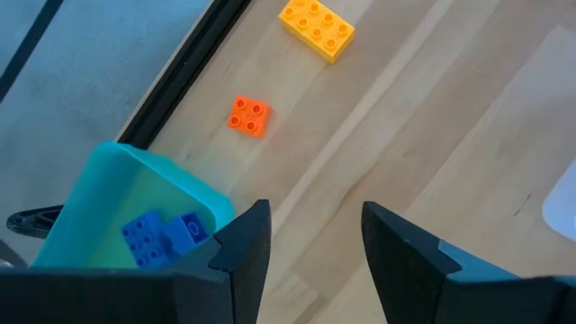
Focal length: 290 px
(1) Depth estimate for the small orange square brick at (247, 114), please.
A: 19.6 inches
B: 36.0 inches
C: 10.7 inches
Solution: C: 10.7 inches
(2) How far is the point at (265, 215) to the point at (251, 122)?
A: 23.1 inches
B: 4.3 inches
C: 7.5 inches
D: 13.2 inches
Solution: C: 7.5 inches
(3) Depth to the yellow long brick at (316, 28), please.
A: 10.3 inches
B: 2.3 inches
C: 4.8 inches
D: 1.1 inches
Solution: A: 10.3 inches
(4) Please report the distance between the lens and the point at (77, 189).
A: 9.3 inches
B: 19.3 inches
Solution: A: 9.3 inches
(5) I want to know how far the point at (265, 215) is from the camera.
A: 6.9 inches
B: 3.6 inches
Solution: B: 3.6 inches
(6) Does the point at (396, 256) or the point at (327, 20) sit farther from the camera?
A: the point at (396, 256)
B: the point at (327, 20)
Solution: B: the point at (327, 20)
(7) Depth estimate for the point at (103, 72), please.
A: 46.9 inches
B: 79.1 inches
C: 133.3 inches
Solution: A: 46.9 inches
